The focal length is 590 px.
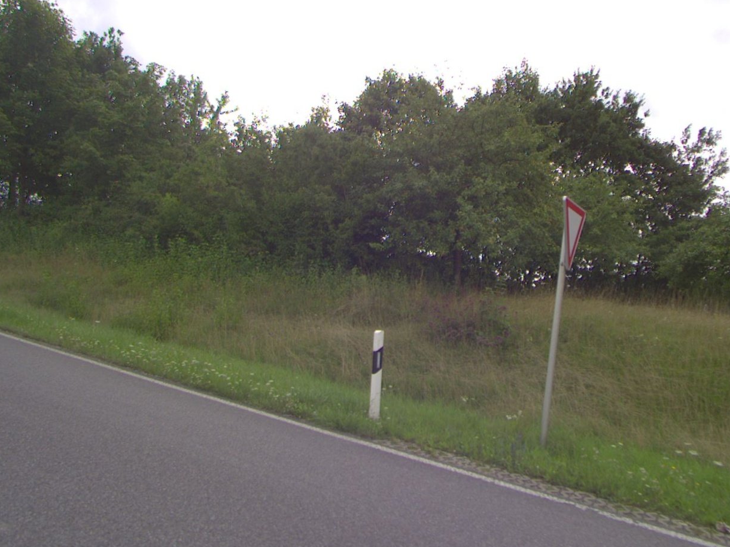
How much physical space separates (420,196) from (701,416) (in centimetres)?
913

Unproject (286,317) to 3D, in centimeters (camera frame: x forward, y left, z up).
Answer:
(1407, 183, -101)

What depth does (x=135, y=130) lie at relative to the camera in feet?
76.7

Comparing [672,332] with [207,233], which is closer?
[672,332]

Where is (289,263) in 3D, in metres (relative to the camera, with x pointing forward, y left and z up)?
(17.35, 2.16, 0.26)

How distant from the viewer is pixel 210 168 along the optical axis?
17.0 meters

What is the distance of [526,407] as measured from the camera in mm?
8902

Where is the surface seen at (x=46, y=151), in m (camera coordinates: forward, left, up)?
(23.59, 12.17, 4.51)

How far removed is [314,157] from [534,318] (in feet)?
27.0

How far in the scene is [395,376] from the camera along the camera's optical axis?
32.7 ft

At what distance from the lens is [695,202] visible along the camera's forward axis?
101 feet

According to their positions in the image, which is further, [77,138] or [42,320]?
[77,138]

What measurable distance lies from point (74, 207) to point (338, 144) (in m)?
11.0

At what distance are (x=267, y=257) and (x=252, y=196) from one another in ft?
5.99

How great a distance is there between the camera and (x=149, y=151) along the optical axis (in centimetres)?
2284

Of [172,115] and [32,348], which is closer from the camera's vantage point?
[32,348]

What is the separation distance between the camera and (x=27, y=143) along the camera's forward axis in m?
23.9

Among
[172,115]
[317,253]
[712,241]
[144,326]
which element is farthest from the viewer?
[172,115]

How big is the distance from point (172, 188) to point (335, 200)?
8138 millimetres

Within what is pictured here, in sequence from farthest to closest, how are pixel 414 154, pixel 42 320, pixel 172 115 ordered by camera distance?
pixel 172 115
pixel 414 154
pixel 42 320

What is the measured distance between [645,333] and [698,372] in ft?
5.12

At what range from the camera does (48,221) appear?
24.1 metres

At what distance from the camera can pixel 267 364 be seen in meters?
10.5
